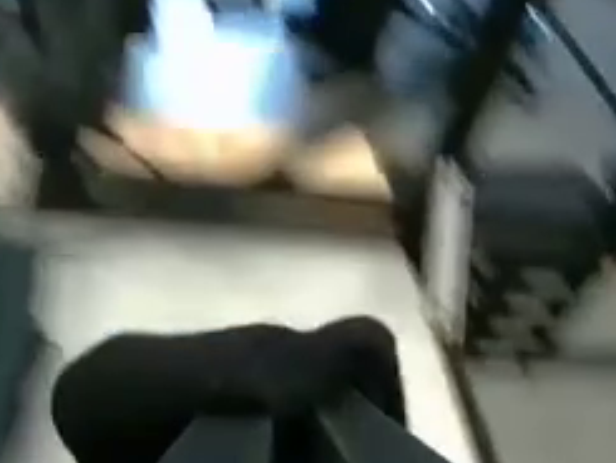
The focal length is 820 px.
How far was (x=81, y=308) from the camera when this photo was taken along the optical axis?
0.706 m

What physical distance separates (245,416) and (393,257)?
803 mm

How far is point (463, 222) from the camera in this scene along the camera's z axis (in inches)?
31.47

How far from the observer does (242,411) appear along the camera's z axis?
9.0 centimetres

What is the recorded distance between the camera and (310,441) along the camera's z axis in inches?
3.49

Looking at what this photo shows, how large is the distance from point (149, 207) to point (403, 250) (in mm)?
275

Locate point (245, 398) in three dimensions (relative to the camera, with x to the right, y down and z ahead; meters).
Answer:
(-0.007, 0.019, 0.091)

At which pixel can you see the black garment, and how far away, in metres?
(230, 378), 0.095 metres

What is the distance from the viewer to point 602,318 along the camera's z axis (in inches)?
86.41

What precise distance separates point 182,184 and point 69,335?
213 millimetres

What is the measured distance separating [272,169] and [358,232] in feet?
0.378

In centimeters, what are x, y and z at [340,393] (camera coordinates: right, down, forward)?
(0.4, 1.9, 9.7)

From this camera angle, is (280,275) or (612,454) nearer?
(280,275)

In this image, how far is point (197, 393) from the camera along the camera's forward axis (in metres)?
0.095

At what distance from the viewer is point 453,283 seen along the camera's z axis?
2.624ft

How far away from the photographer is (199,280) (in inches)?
30.58
